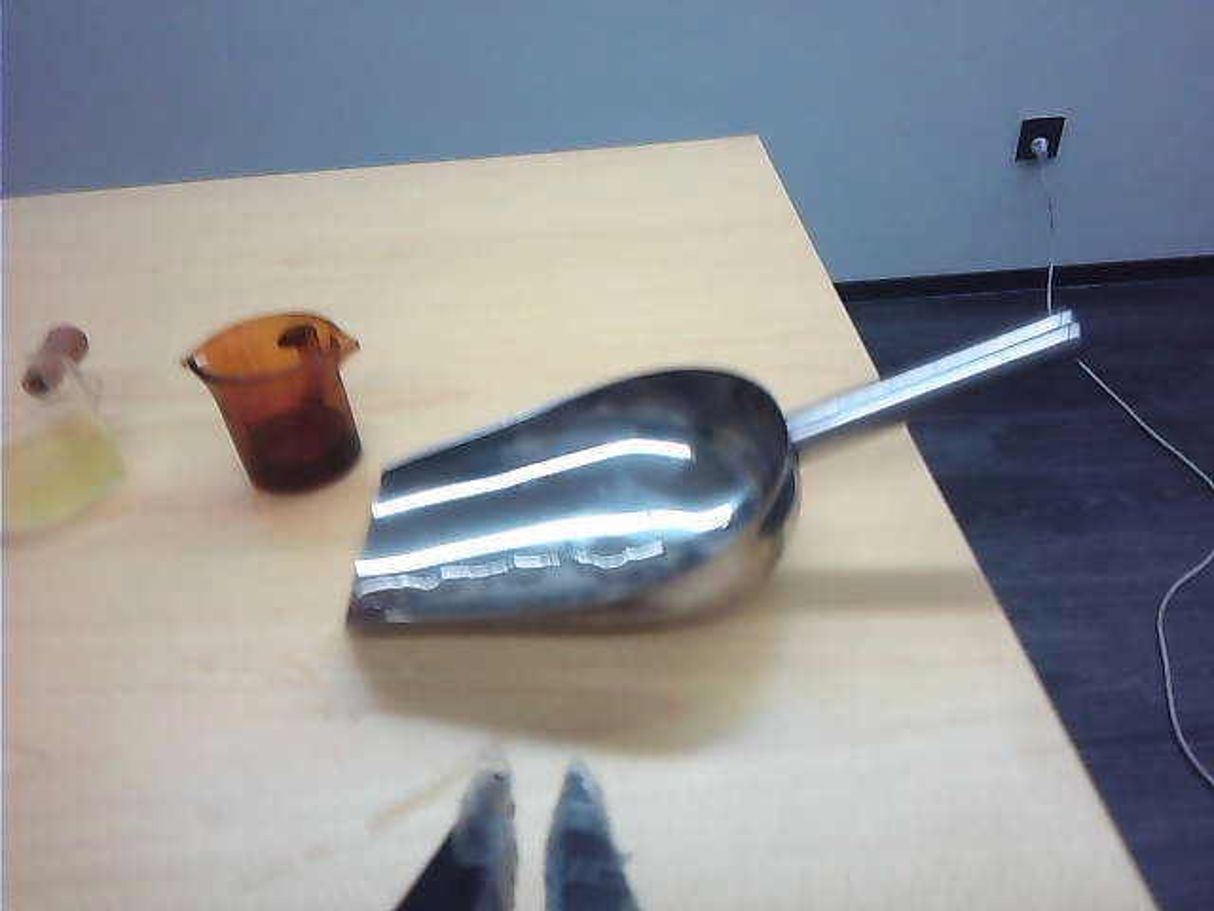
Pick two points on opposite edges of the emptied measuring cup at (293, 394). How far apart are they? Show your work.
Physical size ≈ 7.9 cm
Endpoints: (250, 320), (340, 474)
Apparent size = √((340 − 250)² + (474 − 320)²) = 178 px
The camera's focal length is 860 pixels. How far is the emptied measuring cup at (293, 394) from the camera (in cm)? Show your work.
Distance = focal length × physical size / apparent size = 860 × 7.9 / 178 = 38.2 cm
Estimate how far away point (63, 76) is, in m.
1.534
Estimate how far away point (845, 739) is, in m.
0.260
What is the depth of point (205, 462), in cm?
40.1
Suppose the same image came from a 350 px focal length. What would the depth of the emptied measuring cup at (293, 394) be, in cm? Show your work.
Distance = focal length × physical size / apparent size = 350 × 7.9 / 178 = 15.5 cm
